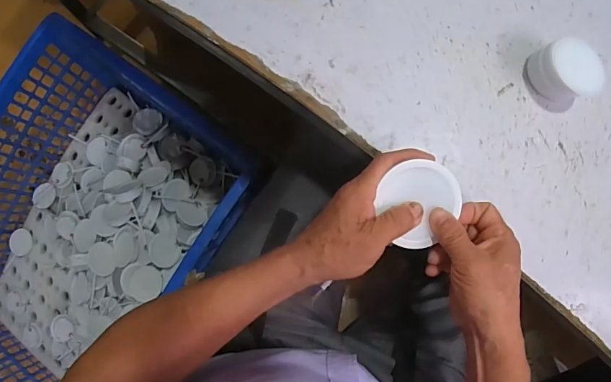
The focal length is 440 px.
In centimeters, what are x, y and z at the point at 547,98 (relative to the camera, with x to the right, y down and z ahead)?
(24.2, -10.9, 40.7)

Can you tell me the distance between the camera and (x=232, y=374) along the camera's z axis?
1.198 feet

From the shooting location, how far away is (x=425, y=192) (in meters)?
0.34

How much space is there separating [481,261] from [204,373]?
0.848ft

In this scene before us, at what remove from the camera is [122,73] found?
3.672 ft

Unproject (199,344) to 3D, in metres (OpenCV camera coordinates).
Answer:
(-0.087, 0.115, 0.329)

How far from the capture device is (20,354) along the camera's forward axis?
3.417 ft

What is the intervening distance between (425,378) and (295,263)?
26.4 cm

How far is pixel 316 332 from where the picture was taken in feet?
1.53

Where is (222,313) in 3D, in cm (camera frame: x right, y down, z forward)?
(-6.5, 9.0, 32.6)

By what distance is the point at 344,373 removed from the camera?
36.7cm

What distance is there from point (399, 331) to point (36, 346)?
3.561ft

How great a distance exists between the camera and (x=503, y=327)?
30.5cm

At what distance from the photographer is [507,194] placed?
1.287 ft

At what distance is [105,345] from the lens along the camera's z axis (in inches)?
12.20

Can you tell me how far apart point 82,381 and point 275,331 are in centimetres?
22.3
